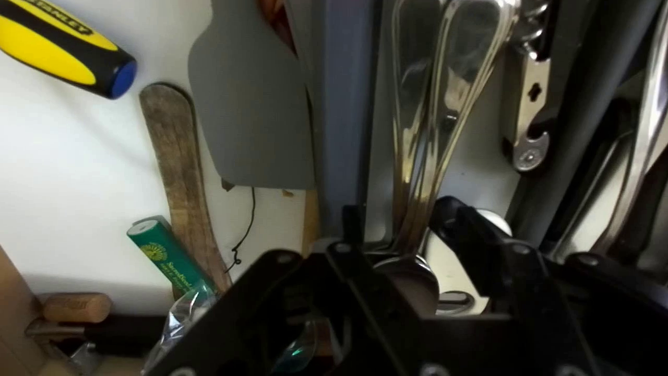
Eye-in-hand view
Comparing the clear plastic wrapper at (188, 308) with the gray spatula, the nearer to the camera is the gray spatula.
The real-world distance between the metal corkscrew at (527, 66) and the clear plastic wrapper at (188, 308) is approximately 24.7 centimeters.
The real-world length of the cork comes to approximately 5.3 centimeters.
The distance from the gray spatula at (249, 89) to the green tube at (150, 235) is 12.6 centimeters.
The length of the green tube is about 5.8 centimeters.
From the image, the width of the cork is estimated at 2.2 centimeters.
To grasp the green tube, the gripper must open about 2.2 centimeters.
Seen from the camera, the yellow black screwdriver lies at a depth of 15.9 centimeters.
